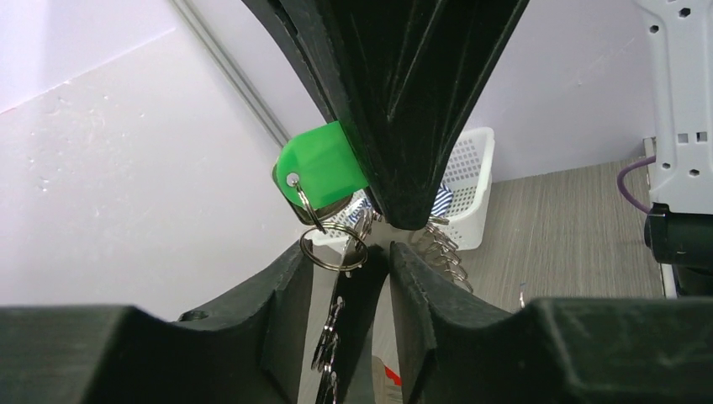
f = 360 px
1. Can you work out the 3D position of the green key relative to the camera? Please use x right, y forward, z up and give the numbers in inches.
(-0.4, 4.0, 0.5)
